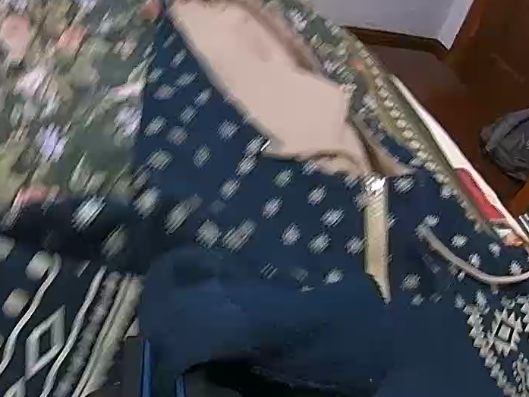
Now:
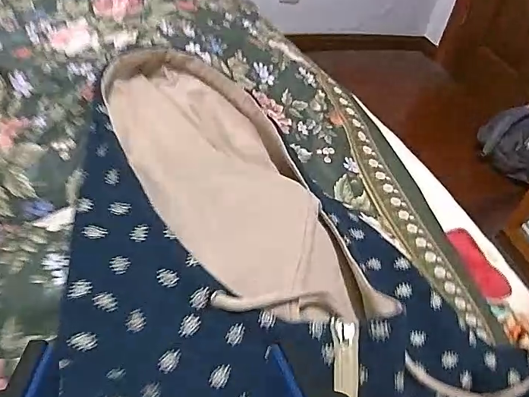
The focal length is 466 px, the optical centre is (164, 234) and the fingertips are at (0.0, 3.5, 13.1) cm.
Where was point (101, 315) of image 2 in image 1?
[172, 147]
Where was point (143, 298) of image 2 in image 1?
[207, 140]
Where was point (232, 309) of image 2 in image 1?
[281, 158]
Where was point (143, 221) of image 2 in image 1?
[206, 89]
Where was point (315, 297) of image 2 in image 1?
[349, 156]
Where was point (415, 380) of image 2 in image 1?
[431, 248]
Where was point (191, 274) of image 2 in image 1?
[246, 130]
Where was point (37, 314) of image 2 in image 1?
[107, 156]
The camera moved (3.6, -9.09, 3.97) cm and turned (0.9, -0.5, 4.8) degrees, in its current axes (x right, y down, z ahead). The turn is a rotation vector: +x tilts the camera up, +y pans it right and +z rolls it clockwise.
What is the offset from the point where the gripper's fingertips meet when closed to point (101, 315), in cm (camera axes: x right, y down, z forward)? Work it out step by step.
In image 1: (172, 147)
Lens distortion: small
Corrected for the turn = (172, 147) rotated by (-0.9, 0.5, -4.8) degrees = (169, 154)
Parallax in y = 154 - 315 = -161 px
Pixels from centre = 154 - 234 = -80 px
Depth = (focal length × move down - pixels from centre × move ahead) / parallax = (466 × (-9.09) - (-80) × 3.97) / (-161) = (-4235.94 - (-317.6)) / (-161) = -3918.34 / (-161) = 24.3 cm
Right of the camera = (x - centre x) × depth / focal length = (101 - 164) × 24.3 / 466 = -3.3 cm
Down from the camera = (y - centre y) × depth / focal length = (315 - 234) × 24.3 / 466 = 4.2 cm
From the fingertips = (right, down, depth) - fingertips = (-3.3, 4.2, 24.3) - (0.0, 3.5, 13.1) = (-3.3, 0.7, 11.2) cm
Would closing now pinch that exact spot? no
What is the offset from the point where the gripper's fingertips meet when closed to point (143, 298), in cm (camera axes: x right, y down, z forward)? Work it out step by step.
In image 1: (207, 140)
Lens distortion: small
Corrected for the turn = (207, 140) rotated by (-0.9, 0.5, -4.8) degrees = (203, 144)
Parallax in y = 144 - 298 = -154 px
Pixels from centre = 144 - 234 = -90 px
Depth = (focal length × move down - pixels from centre × move ahead) / parallax = (466 × (-9.09) - (-90) × 3.97) / (-154) = (-4235.94 - (-357.3)) / (-154) = -3878.64 / (-154) = 25.2 cm
Right of the camera = (x - centre x) × depth / focal length = (143 - 164) × 25.2 / 466 = -1.1 cm
Down from the camera = (y - centre y) × depth / focal length = (298 - 234) × 25.2 / 466 = 3.5 cm
From the fingertips = (right, down, depth) - fingertips = (-1.1, 3.5, 25.2) - (0.0, 3.5, 13.1) = (-1.1, 0.0, 12.1) cm
Would closing now pinch that exact spot? no
